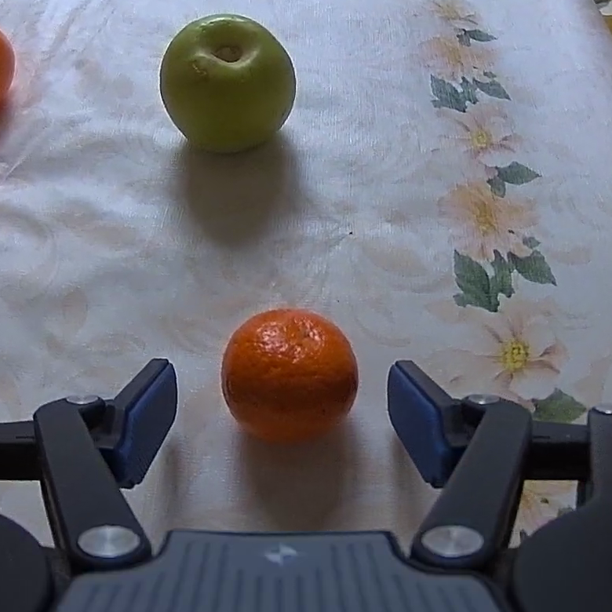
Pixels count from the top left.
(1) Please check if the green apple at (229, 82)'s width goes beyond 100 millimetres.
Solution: Nope.
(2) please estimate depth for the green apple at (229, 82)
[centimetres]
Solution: About 19.2 centimetres.
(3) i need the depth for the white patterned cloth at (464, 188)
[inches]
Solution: About 8.1 inches.
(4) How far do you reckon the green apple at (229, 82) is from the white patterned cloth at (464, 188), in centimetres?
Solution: About 9.3 centimetres.
